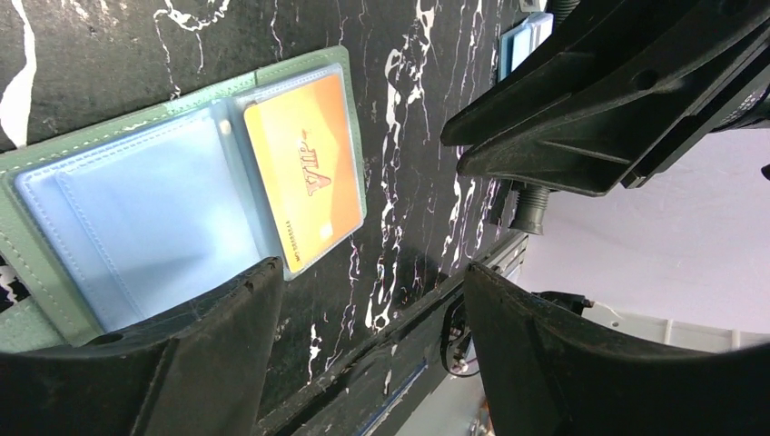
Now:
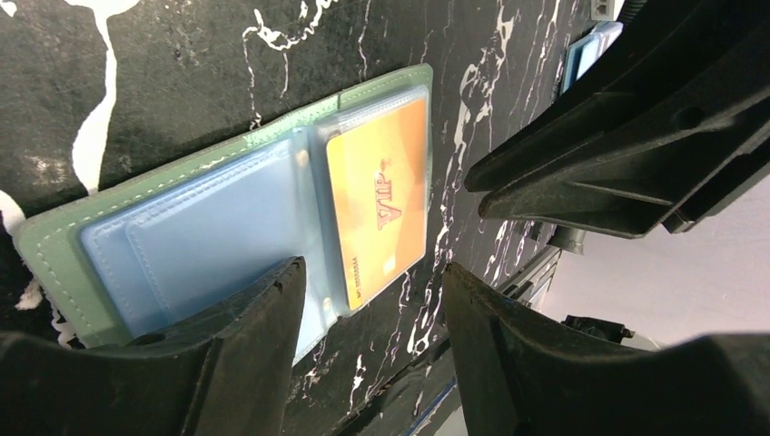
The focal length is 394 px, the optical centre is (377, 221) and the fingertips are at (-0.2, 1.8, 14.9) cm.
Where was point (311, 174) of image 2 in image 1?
[236, 142]
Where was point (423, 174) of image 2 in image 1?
[350, 145]
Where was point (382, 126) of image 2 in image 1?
[299, 99]
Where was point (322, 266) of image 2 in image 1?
[258, 229]
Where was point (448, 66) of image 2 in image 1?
[368, 50]
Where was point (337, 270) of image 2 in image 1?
[272, 233]
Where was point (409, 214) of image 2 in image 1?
[339, 183]
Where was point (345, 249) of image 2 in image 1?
[277, 212]
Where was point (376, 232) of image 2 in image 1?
[307, 198]
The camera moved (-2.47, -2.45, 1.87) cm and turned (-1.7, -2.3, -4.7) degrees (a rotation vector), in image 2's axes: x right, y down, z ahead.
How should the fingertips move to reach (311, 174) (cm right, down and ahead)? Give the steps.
Match in image 1: (236, 142)
Lens distortion: small
Corrected for the turn = (236, 142) rotated by (1.7, 2.3, 4.7) degrees = (260, 120)
Shift in y = 120 - 174 = -54 px
Pixels from centre = 120 - 221 = -101 px
Depth = (focal length * move down - pixels from centre * move ahead) / shift = (394 * (-2.45) - (-101) * 1.87) / (-54) = (-965.3 - (-188.87)) / (-54) = -776.43 / (-54) = 14.4 cm
Right of the camera = (x - centre x) * depth / focal length = (311 - 377) * 14.4 / 394 = -2.4 cm
Down from the camera = (y - centre y) * depth / focal length = (174 - 221) * 14.4 / 394 = -1.7 cm
From the fingertips = (right, down, depth) - fingertips = (-2.4, -1.7, 14.4) - (-0.2, 1.8, 14.9) = (-2.2, -3.5, -0.5) cm
Between the fingers? no
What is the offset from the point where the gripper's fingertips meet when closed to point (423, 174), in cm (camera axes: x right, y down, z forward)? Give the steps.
Match in image 1: (350, 145)
Lens distortion: small
Corrected for the turn = (350, 145) rotated by (1.7, 2.3, 4.7) degrees = (373, 132)
Shift in x = 373 - 423 = -50 px
Pixels from centre = 373 - 377 = -4 px
Depth = (focal length * move right - pixels from centre * move ahead) / shift = (394 * (-2.47) - (-4) * 1.87) / (-50) = (-973.18 - (-7.48)) / (-50) = -965.7 / (-50) = 19.3 cm
Right of the camera = (x - centre x) * depth / focal length = (423 - 377) * 19.3 / 394 = 2.3 cm
Down from the camera = (y - centre y) * depth / focal length = (174 - 221) * 19.3 / 394 = -2.3 cm
From the fingertips = (right, down, depth) - fingertips = (2.3, -2.3, 19.3) - (-0.2, 1.8, 14.9) = (2.5, -4.1, 4.4) cm
Between the fingers? no
